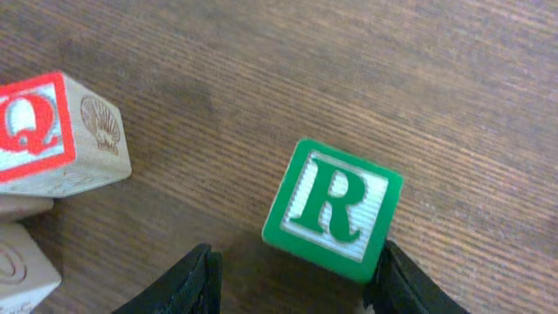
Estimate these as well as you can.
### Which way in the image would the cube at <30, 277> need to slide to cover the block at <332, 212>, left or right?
right

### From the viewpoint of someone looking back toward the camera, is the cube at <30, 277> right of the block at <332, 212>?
yes

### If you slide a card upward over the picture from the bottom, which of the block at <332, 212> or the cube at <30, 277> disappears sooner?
the cube

